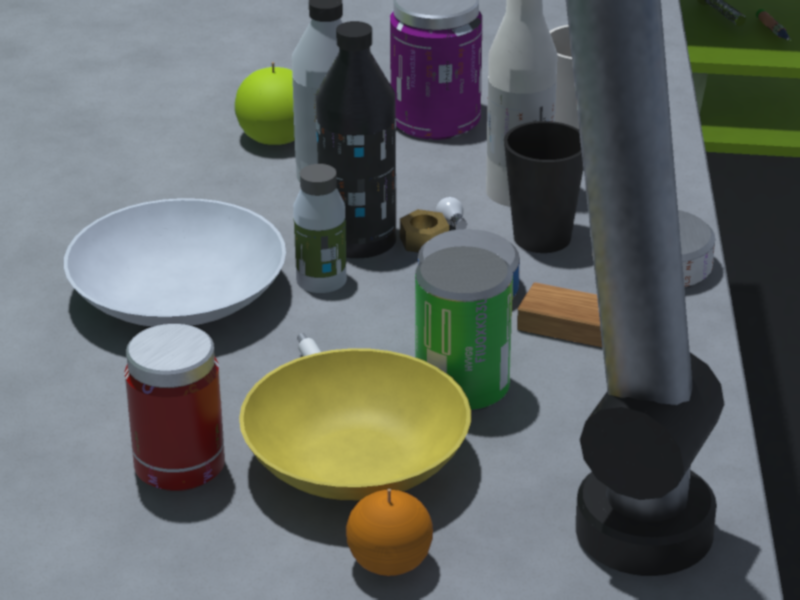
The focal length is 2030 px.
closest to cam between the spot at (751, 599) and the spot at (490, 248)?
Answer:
The spot at (751, 599).
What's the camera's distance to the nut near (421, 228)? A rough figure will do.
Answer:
179 cm.
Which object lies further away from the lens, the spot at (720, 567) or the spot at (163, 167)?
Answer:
The spot at (163, 167).
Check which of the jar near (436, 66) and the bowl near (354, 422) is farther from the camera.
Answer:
The jar.
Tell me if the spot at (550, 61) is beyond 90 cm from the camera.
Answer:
Yep.
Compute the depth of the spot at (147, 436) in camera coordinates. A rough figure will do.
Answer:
146 cm.
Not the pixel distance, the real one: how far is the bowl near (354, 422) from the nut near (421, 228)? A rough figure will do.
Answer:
29 cm.
